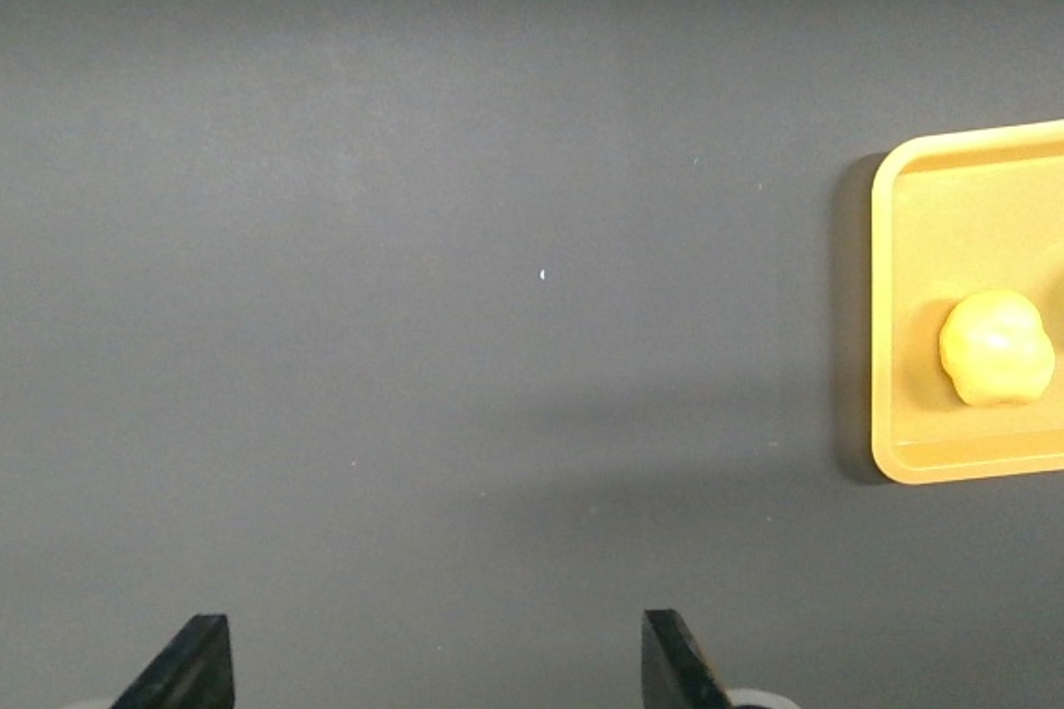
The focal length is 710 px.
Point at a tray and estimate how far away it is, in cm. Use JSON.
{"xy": [967, 204], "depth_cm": 53.6}
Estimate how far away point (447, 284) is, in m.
0.560
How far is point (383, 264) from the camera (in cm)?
55.7
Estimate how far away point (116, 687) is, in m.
0.643
